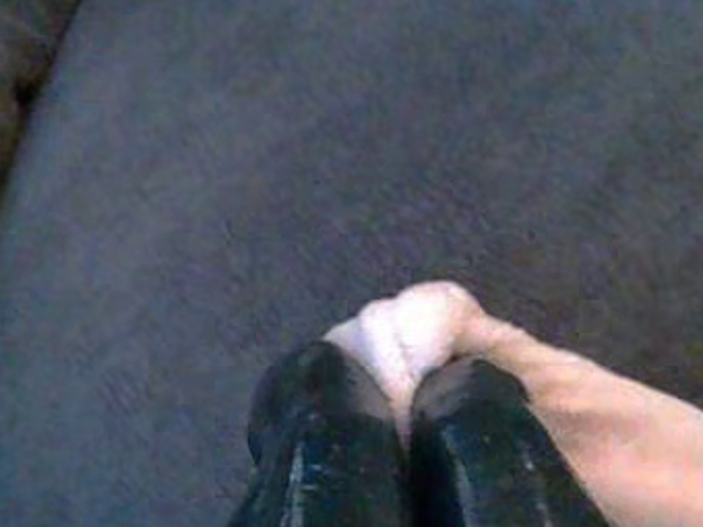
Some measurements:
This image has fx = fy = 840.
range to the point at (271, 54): 268 mm
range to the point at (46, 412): 227 mm
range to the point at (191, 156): 256 mm
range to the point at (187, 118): 267 mm
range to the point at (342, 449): 69 mm
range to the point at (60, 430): 223 mm
